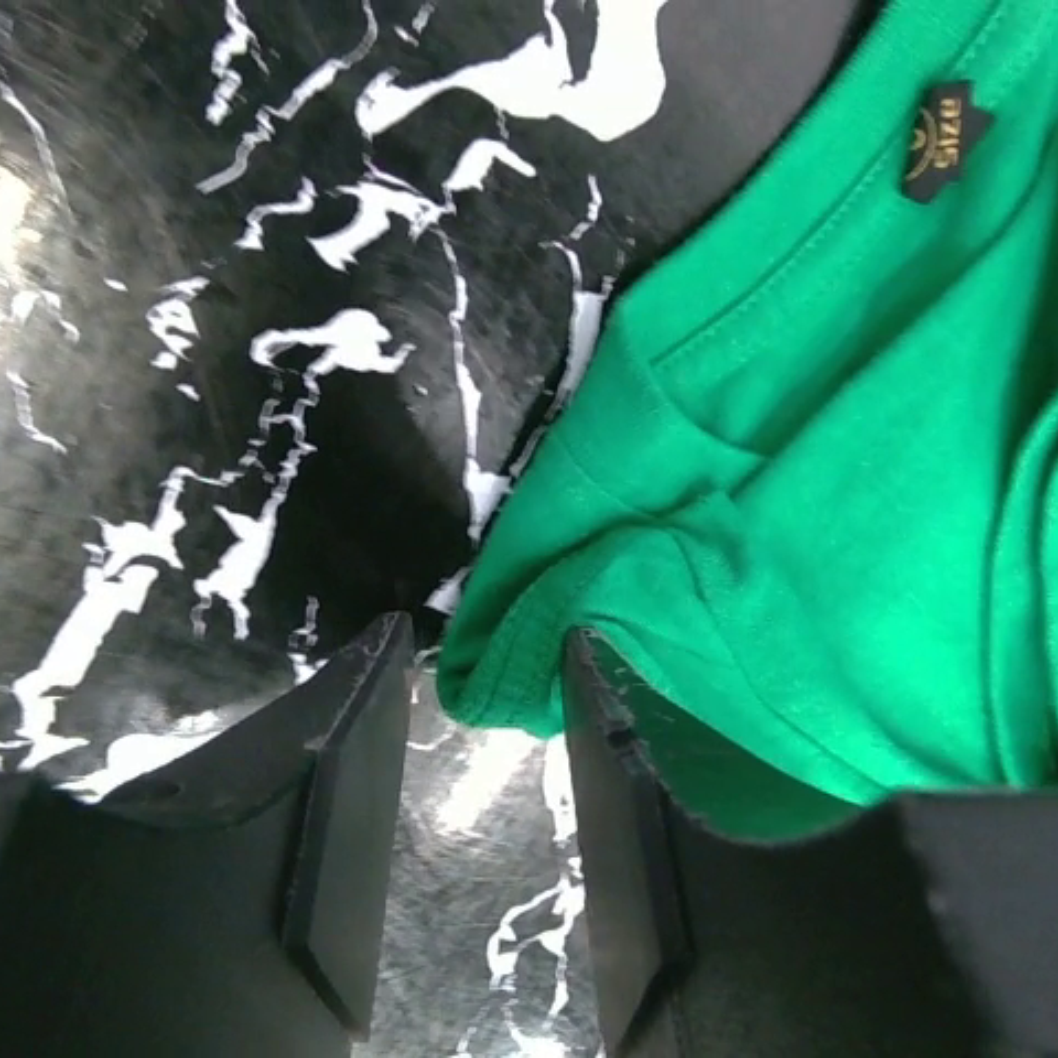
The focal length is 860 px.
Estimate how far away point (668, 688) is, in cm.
16.3
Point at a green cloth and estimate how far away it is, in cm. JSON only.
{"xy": [860, 483], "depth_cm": 16.3}
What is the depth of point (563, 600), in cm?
15.2
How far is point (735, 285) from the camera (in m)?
0.148
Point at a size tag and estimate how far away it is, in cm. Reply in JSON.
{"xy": [948, 126], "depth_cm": 14.5}
